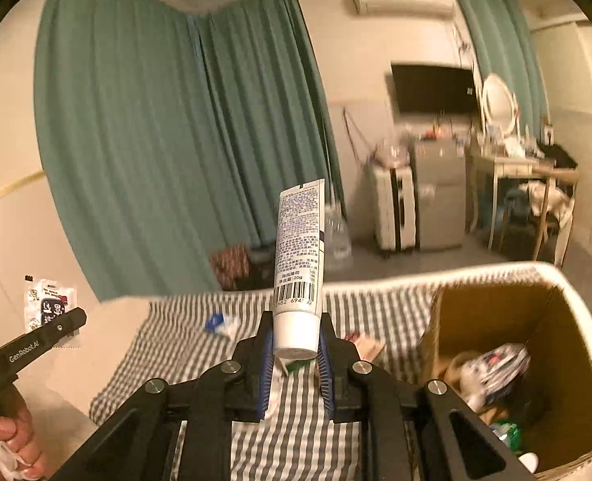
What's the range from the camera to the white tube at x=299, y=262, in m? 0.109 m
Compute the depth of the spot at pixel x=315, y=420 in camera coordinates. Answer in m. 0.305 m
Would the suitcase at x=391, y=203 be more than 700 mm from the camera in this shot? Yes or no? yes
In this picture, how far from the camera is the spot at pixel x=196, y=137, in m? 1.615 m
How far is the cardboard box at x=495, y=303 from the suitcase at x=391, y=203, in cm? 135.9 cm
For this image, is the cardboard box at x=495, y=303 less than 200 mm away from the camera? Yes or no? no
